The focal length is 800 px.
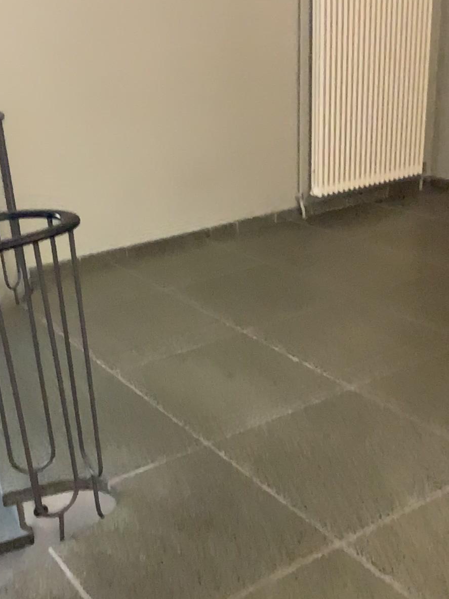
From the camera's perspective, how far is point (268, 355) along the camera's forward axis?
134 inches

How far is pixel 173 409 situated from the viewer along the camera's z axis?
3.02 metres

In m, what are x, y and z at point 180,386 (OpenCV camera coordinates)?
(-0.17, 0.35, 3.19)

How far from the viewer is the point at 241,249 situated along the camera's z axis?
4.82 metres

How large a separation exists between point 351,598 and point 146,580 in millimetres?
550

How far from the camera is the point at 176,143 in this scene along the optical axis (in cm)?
484

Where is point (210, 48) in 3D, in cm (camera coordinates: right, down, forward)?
(-8, -146, 480)

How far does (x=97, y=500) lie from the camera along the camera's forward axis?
2.56 m

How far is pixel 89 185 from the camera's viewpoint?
4.57m

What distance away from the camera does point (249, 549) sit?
2.25m

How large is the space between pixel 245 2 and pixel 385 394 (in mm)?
2798

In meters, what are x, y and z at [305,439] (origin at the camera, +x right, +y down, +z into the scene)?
(0.28, 0.49, 2.78)

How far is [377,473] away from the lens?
2571mm

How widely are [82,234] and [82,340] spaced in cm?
232

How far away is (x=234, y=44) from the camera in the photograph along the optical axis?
192 inches
